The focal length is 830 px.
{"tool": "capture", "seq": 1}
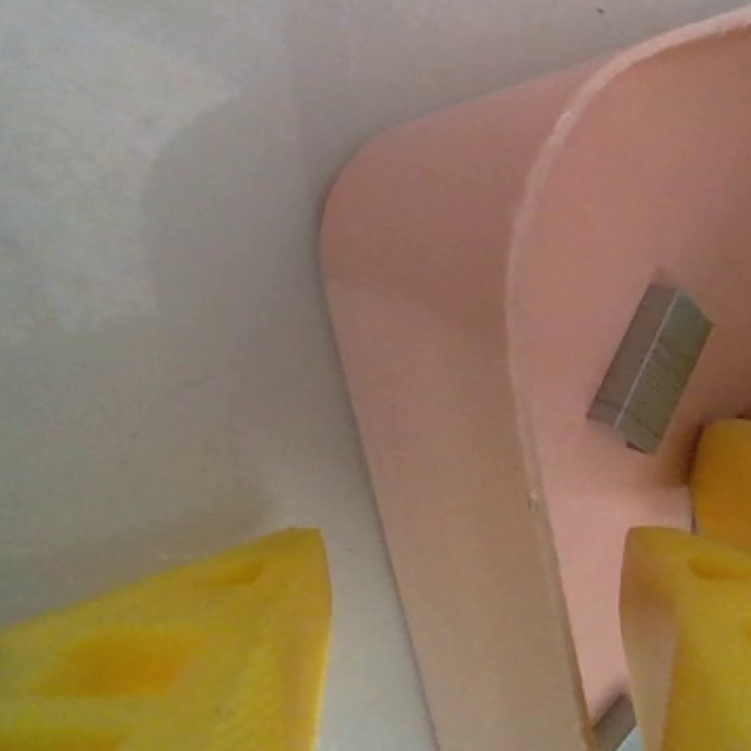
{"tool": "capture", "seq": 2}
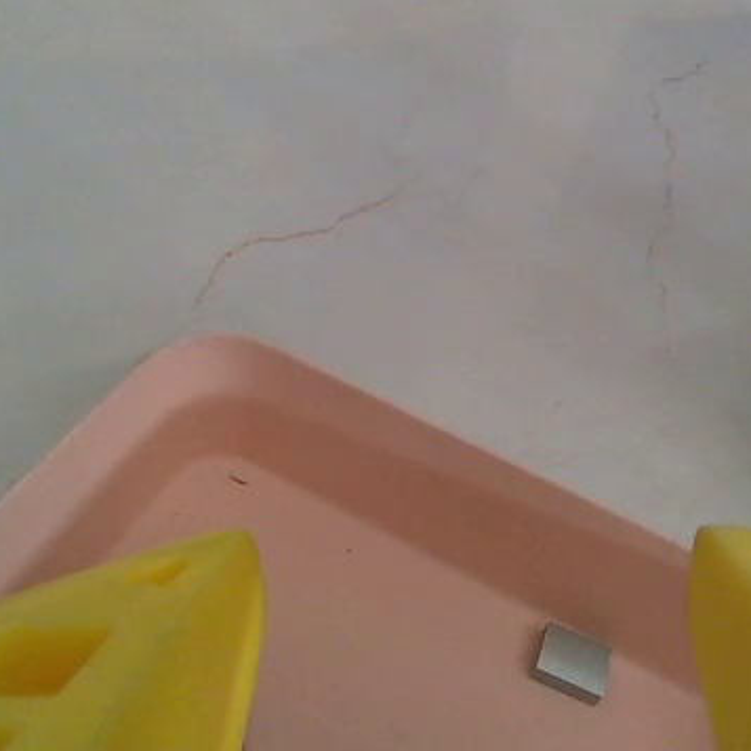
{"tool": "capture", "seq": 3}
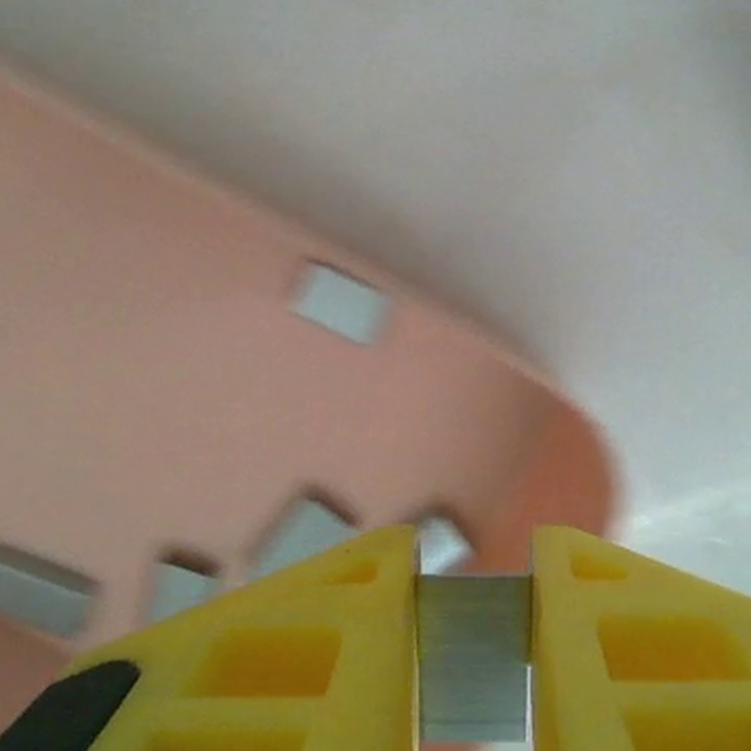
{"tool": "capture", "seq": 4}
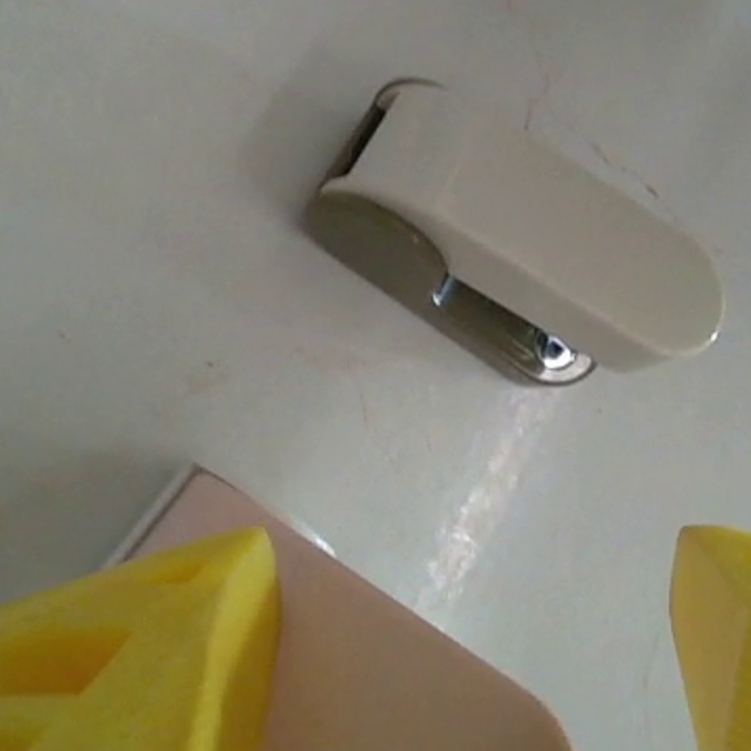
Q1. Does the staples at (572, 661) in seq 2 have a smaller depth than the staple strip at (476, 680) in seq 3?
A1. no

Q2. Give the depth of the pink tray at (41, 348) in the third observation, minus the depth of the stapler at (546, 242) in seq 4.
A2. 5.2 centimeters

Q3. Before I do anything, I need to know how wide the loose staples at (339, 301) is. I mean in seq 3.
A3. about 1.2 centimeters

